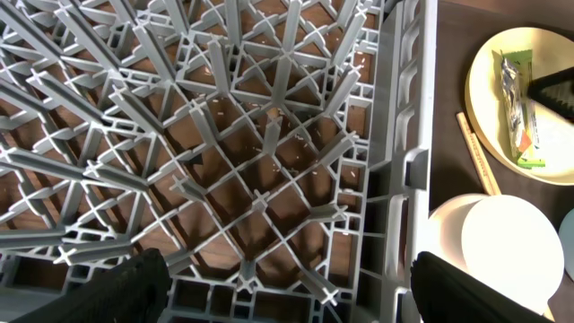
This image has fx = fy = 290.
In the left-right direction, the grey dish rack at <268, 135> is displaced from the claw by 1.6cm to the left.
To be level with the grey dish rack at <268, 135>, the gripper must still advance 14.2cm.
